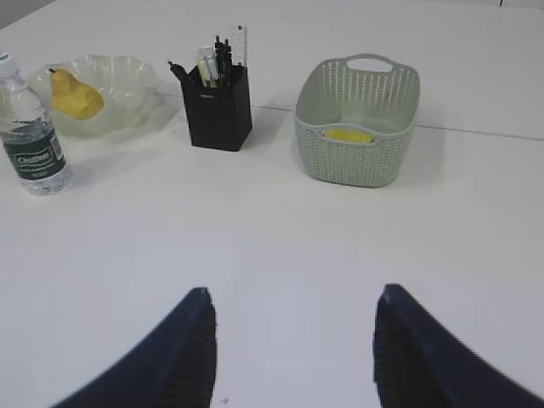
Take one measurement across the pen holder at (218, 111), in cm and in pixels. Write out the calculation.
Actual size ≈ 9.2 cm
Edge pixels: (186, 111), (250, 106)
Size in pixels = √((250 - 186)² + (111 - 106)²) = 64 px
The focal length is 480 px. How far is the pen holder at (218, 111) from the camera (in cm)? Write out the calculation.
Depth = focal length · actual size / size in pixels = 480 · 9.2 / 64 = 69.0 cm
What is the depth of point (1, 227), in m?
0.583
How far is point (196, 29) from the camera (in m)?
1.070
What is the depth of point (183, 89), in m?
0.661
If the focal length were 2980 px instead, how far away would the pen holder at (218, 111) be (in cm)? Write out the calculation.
Depth = focal length · actual size / size in pixels = 2980 · 9.2 / 64 = 428.4 cm
